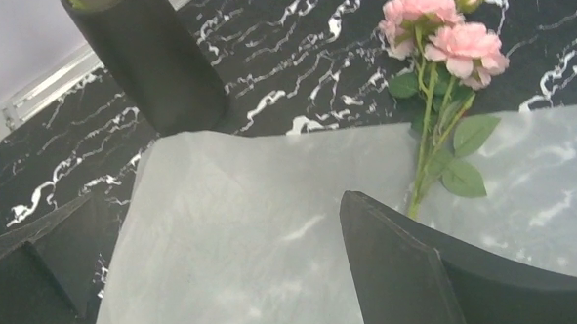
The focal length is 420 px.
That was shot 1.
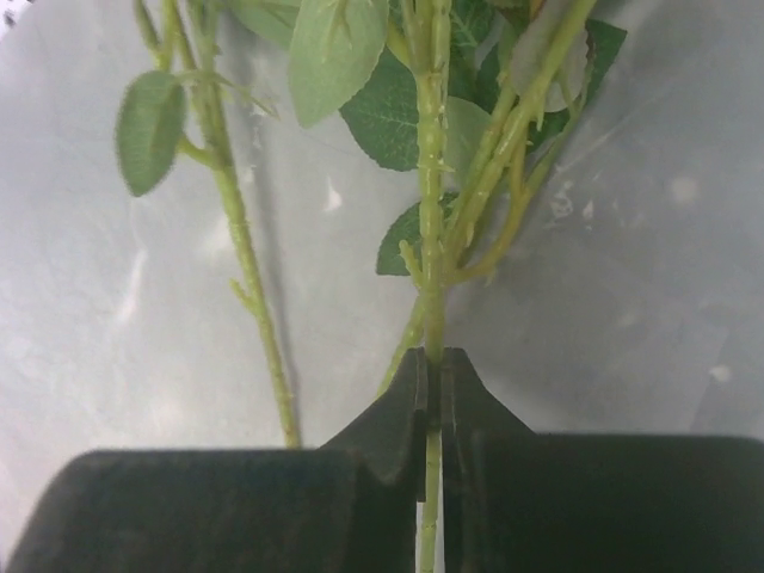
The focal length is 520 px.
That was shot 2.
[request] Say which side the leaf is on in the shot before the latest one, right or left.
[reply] right
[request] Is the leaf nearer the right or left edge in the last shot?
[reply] left
